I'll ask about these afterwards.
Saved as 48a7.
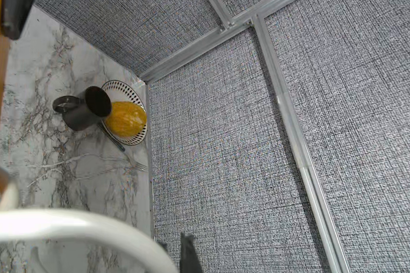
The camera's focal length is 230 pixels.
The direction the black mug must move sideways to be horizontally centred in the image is right.
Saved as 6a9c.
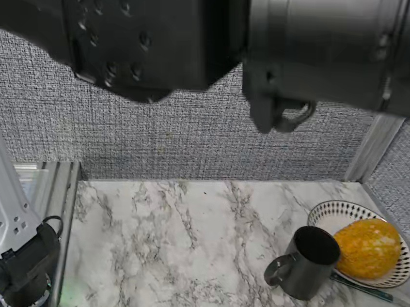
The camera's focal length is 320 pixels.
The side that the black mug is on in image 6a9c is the right.
